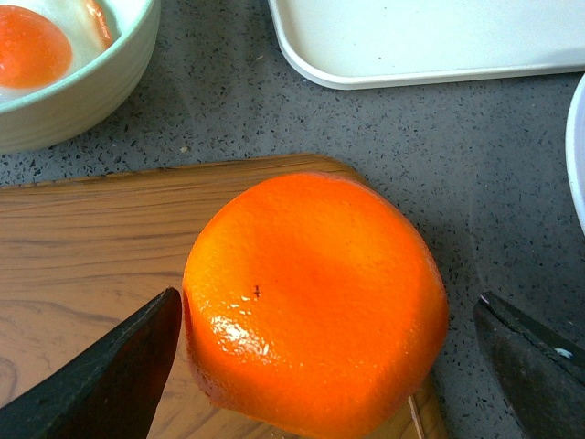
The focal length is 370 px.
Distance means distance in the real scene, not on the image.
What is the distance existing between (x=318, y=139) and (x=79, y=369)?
0.14 m

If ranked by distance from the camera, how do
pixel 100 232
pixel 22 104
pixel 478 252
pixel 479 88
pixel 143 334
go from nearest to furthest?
pixel 143 334 < pixel 22 104 < pixel 100 232 < pixel 478 252 < pixel 479 88

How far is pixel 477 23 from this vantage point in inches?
8.84

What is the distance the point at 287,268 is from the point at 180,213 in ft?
0.25

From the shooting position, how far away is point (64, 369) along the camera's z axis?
69 millimetres

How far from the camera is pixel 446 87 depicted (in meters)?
0.20

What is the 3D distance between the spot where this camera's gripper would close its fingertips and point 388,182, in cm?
9.3

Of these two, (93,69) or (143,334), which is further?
(93,69)

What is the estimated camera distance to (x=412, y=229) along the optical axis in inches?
3.85

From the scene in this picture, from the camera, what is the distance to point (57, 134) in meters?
0.13

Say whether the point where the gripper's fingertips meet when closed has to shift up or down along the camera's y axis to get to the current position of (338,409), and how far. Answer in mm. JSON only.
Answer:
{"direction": "down", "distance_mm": 17}

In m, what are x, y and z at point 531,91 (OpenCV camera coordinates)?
(0.141, -0.079, 0.213)

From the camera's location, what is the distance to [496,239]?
0.578ft

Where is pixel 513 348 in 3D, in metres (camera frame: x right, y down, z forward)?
(0.051, 0.029, 0.084)

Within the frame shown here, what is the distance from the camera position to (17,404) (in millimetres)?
61

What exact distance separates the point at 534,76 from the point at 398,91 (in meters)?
0.09

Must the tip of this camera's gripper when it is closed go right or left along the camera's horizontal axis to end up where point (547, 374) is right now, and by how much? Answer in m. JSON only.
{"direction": "right", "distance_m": 0.044}

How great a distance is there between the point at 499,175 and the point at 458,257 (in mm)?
54

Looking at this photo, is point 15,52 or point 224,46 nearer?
point 15,52

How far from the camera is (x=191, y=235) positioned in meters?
0.14

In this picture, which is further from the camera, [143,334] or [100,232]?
[100,232]

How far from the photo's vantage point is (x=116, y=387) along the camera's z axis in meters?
0.07

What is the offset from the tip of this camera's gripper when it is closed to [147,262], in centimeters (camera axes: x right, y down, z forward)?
(-6.3, -0.7, 3.6)

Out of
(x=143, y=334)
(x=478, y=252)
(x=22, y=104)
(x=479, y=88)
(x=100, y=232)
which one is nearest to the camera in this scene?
(x=143, y=334)

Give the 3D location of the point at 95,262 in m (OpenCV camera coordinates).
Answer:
(-0.073, 0.014, 0.135)

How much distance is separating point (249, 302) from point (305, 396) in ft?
0.08

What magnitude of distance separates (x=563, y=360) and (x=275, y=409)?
0.194ft
